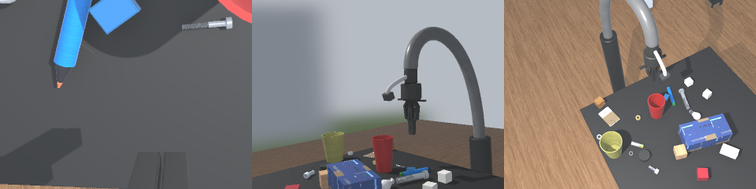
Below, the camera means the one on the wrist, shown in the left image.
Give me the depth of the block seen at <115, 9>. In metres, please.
Approx. 0.217 m

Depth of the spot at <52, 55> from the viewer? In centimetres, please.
Approx. 24.9 cm

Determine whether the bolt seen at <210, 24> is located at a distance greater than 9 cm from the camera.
Yes

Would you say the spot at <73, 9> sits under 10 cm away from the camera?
No

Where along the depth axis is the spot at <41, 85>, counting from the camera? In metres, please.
Approx. 0.260 m

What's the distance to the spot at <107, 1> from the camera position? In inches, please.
Approx. 8.5 in

